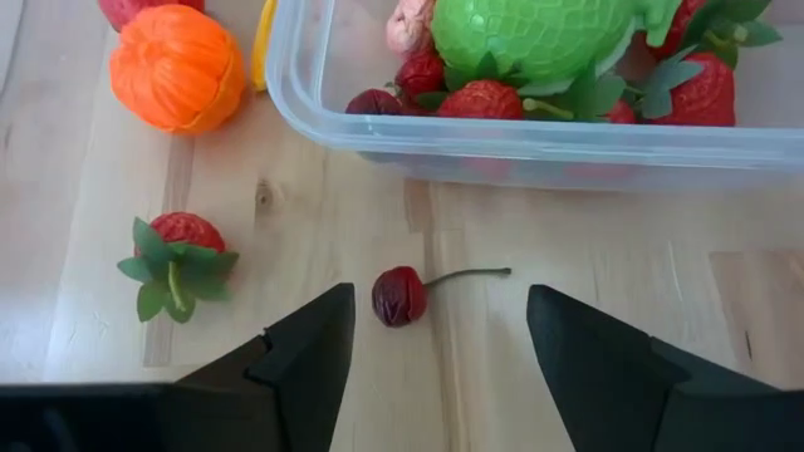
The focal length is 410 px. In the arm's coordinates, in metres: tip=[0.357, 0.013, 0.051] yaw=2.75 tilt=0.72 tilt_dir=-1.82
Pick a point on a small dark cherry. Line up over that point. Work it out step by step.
Small dark cherry: pixel (398, 298)
Going straight down, the gripper lands at: (448, 323)
Offset right in the picture ≈ -0.016 m
Offset up in the picture ≈ 0.007 m
Picture right, in the arm's axes = (cos(yaw), sin(yaw)) = (cos(2.75), sin(2.75)) = (-0.924, 0.382)
Picture up, in the arm's axes = (-sin(yaw), cos(yaw)) = (-0.382, -0.924)
Move = offset right × picture right + offset up × picture up = -0.016 × (-0.924, 0.382) + 0.007 × (-0.382, -0.924) = (0.012, -0.013) m
New position = tip + move = (0.357, 0.013) + (0.012, -0.013) = (0.369, 0.000) m
Distance to move = √(0.012² + (-0.013)²) = 0.018 m
Lined up before the move (within 0.02 m)? 0.018 < 0.02, so yes
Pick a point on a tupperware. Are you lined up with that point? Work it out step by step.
Tupperware: pixel (528, 142)
Going straight down, the gripper lands at: (448, 323)
Offset right in the picture ≈ 0.024 m
Offset up in the picture ≈ 0.036 m
Picture right, in the arm's axes = (cos(yaw), sin(yaw)) = (cos(2.75), sin(2.75)) = (-0.924, 0.382)
Picture up, in the arm's axes = (-sin(yaw), cos(yaw)) = (-0.382, -0.924)
Move = offset right × picture right + offset up × picture up = 0.024 × (-0.924, 0.382) + 0.036 × (-0.382, -0.924) = (-0.036, -0.024) m
New position = tip + move = (0.357, 0.013) + (-0.036, -0.024) = (0.321, -0.011) m
Distance to move = √((-0.036)² + (-0.024)²) = 0.043 m
Lined up (within 0.02 m)? 0.043 ≥ 0.02, so no
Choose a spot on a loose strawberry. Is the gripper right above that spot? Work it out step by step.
Loose strawberry: pixel (179, 249)
Going straight down, the gripper lands at: (448, 323)
Offset right in the picture ≈ -0.093 m
Offset up in the picture ≈ 0.023 m
Picture right, in the arm's axes = (cos(yaw), sin(yaw)) = (cos(2.75), sin(2.75)) = (-0.924, 0.382)
Picture up, in the arm's axes = (-sin(yaw), cos(yaw)) = (-0.382, -0.924)
Move = offset right × picture right + offset up × picture up = -0.093 × (-0.924, 0.382) + 0.023 × (-0.382, -0.924) = (0.077, -0.057) m
New position = tip + move = (0.357, 0.013) + (0.077, -0.057) = (0.434, -0.044) m
Distance to move = √(0.077² + (-0.057)²) = 0.096 m
Lined up (within 0.02 m)? 0.096 ≥ 0.02, so no
